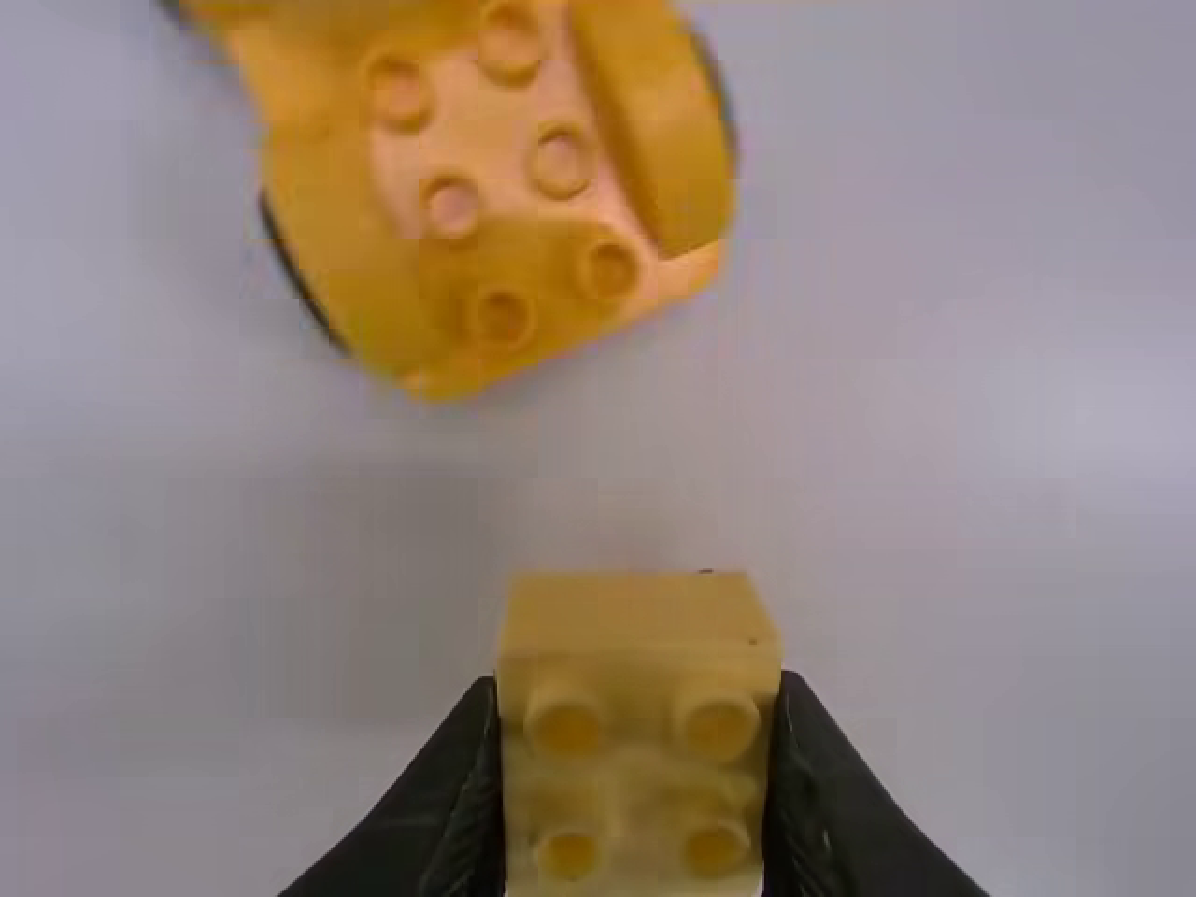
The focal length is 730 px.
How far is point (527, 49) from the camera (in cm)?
9.4
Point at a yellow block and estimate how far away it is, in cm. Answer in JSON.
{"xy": [499, 172], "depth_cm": 9.7}
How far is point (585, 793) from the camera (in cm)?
8.2
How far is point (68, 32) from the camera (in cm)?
10.4
